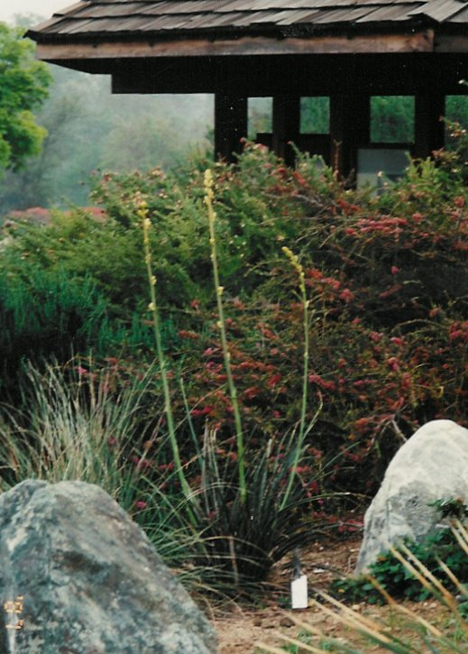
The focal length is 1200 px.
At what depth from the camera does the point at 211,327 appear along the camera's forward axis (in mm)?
7129

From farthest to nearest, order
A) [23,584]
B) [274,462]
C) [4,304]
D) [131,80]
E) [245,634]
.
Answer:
[131,80]
[4,304]
[274,462]
[245,634]
[23,584]

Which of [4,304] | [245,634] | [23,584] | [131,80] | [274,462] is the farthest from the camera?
[131,80]

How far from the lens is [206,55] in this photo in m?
9.71

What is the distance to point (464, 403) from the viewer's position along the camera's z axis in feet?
21.7

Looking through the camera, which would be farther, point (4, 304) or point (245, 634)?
point (4, 304)

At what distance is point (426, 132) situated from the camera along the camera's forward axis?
10562mm

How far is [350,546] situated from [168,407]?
1292 mm

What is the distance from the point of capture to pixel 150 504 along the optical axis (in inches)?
233

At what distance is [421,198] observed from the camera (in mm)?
7383

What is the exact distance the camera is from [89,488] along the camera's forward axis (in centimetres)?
397

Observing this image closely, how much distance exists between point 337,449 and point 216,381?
76cm

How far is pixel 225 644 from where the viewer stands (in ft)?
14.9

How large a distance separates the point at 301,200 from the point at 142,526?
2971 mm

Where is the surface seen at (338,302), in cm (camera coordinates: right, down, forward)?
(61, -14, 697)

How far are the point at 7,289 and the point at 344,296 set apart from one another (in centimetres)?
237

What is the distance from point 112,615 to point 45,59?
7.77 m

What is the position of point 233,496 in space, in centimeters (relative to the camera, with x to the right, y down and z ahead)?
(0, 83, 587)

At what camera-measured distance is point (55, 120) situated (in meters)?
66.1

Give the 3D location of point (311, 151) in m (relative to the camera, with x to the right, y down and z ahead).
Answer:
(0.77, -1.74, 11.96)

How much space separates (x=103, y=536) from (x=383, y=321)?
3.60 metres

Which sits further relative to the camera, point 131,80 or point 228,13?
point 131,80

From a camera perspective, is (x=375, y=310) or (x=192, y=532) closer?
(x=192, y=532)
